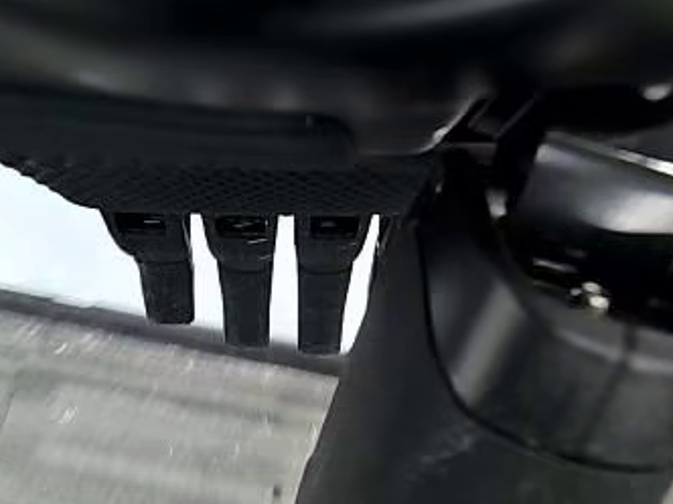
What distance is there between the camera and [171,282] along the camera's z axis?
0.148 m

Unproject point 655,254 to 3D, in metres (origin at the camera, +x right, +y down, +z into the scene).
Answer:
(0.032, 0.000, 0.065)

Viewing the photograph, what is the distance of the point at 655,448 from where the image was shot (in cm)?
6.1

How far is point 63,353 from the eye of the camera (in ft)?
2.132

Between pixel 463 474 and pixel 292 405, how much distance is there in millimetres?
602

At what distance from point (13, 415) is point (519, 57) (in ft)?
2.279

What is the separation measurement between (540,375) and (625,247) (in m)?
0.017

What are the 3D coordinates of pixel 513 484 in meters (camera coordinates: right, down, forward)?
(0.019, 0.025, 0.064)

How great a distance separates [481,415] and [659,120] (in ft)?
0.107

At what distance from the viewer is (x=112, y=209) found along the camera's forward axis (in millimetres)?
93

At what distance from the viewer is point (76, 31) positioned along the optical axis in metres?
0.051

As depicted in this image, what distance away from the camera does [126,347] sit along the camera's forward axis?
2.156 feet

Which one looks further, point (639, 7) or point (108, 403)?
point (108, 403)

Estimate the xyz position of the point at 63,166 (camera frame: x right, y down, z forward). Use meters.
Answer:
(-0.033, -0.010, 0.074)

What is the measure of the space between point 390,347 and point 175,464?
1.995 ft

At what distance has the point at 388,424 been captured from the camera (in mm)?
69

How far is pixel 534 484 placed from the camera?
0.207 feet

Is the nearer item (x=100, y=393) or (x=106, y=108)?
(x=106, y=108)

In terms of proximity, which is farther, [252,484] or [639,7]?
[252,484]

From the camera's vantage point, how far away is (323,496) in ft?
0.262

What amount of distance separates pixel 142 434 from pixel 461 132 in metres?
0.630
